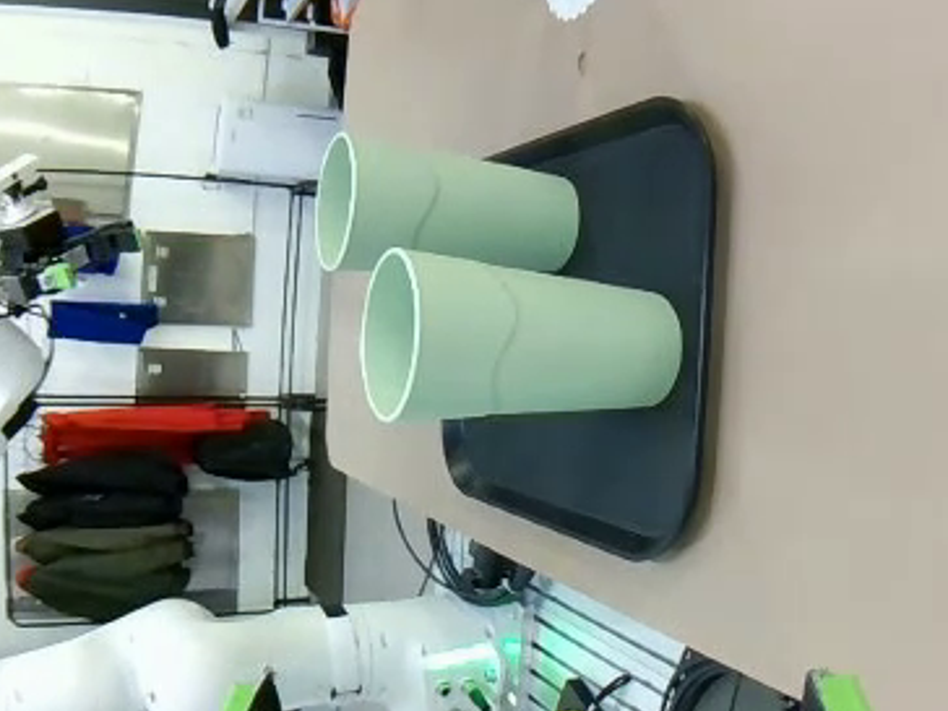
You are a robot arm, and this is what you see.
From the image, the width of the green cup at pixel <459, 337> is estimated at 72 mm.
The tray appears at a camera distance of 574 mm.
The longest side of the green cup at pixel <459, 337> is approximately 173 mm.
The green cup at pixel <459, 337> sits 439 mm from the camera.
